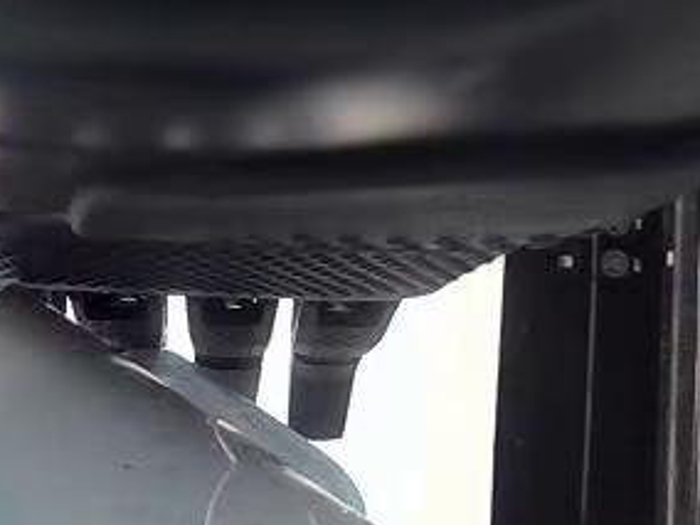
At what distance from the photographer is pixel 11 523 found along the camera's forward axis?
72 millimetres

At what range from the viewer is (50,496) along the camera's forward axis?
3.06 inches

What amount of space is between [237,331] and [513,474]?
1.067ft

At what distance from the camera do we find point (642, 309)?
45.8 cm

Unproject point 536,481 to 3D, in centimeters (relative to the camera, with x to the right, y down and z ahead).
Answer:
(10.0, 12.0, 42.2)

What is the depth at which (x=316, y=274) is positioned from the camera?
8.6cm

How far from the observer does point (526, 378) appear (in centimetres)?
43.3

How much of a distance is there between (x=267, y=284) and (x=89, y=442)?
0.094 ft

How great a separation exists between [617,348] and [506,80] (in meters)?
0.420

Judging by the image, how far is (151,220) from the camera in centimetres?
6.1

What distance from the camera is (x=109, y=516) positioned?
8.0 cm

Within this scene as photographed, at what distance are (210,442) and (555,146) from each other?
0.180 feet

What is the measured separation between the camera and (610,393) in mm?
443

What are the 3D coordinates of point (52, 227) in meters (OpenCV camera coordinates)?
(-0.030, -0.004, 0.074)

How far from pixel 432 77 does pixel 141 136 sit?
2.0 centimetres

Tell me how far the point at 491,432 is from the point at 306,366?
0.982 feet

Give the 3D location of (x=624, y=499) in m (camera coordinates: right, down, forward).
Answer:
(0.148, 0.131, 0.431)

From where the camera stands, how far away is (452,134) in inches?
2.31
